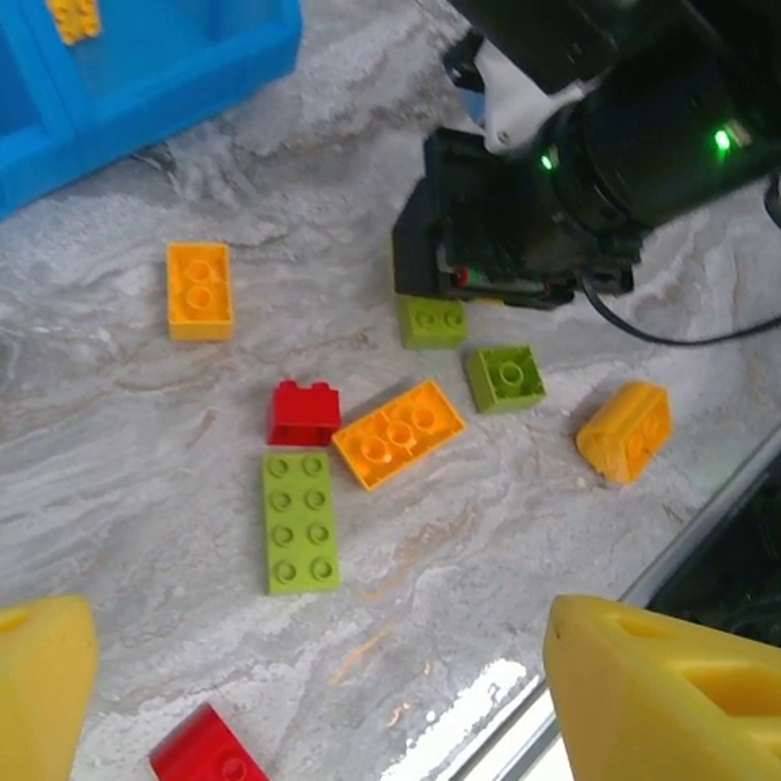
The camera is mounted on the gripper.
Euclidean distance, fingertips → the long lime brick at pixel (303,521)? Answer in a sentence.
The long lime brick at pixel (303,521) lies roughly 20.1 cm from the fingertips.
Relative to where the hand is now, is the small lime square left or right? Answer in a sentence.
In the photo, the small lime square is found to the right of the gripper.
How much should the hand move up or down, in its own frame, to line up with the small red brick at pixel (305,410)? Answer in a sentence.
The up/down offset of the small red brick at pixel (305,410) from the tool axis, in the gripper frame, is 6.6 cm down.
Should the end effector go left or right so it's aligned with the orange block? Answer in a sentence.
In this image, the orange block sits on the gripper's right.
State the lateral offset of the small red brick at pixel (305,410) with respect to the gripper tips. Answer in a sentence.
The arm's lateral step to align the jaws with the small red brick at pixel (305,410) is 0.6 cm to the left.
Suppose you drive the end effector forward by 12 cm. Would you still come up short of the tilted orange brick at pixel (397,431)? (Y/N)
Y
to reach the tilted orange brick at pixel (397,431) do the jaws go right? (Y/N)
Y
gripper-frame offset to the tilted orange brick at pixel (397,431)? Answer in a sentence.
The hand-frame displacement from the fingertips to the tilted orange brick at pixel (397,431) is 4.0 cm to the right, 8.5 cm down and 21.3 cm forward.
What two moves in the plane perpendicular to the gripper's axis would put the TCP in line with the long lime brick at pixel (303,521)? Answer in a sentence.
To center the long lime brick at pixel (303,521) on the tool axis, the gripper moves 0.7 cm to the left and 10.8 cm down.
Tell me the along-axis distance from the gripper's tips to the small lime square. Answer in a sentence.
Along the tool axis, the small lime square sits beyond the tool tip by 25.3 cm.
